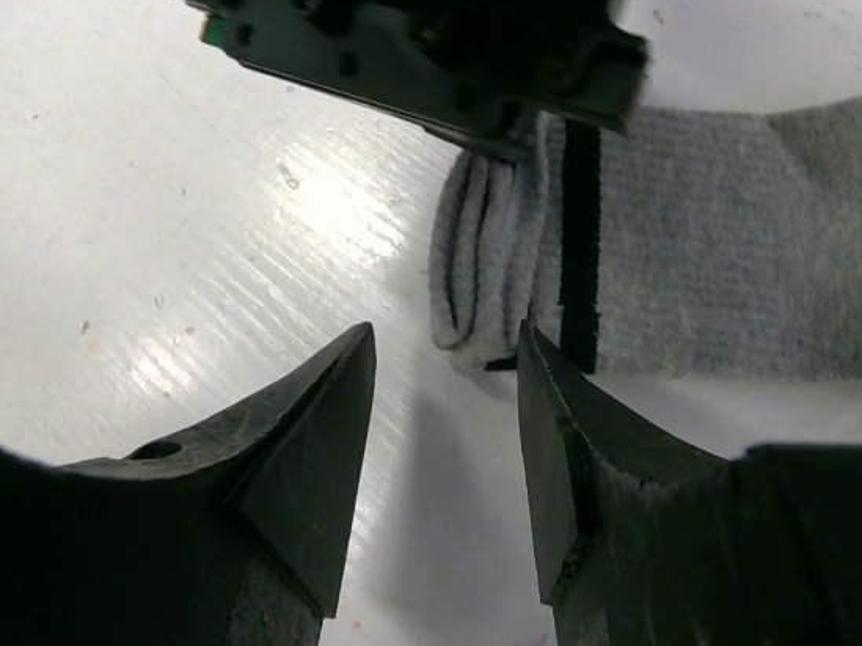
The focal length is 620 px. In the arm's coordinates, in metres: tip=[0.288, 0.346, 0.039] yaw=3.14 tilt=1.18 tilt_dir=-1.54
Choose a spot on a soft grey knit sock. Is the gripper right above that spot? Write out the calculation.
Soft grey knit sock: pixel (777, 245)
Going straight down, the gripper lands at: (456, 360)
Offset right in the image: about 0.091 m
Offset up in the image: about 0.030 m
Image right, in the arm's axes = (cos(yaw), sin(yaw)) = (cos(3.14), sin(3.14)) = (-1.000, 0.002)
Image up, in the arm's axes = (-sin(yaw), cos(yaw)) = (-0.002, -1.000)
Move = offset right * image right + offset up * image up = 0.091 * (-1.000, 0.002) + 0.030 * (-0.002, -1.000) = (-0.091, -0.030) m
Goal = tip + move = (0.288, 0.346) + (-0.091, -0.030) = (0.197, 0.316) m
Length of the move = sqrt((-0.091)^2 + (-0.030)^2) = 0.096 m
Lined up (within 0.02 m)? 0.096 >= 0.02, so no
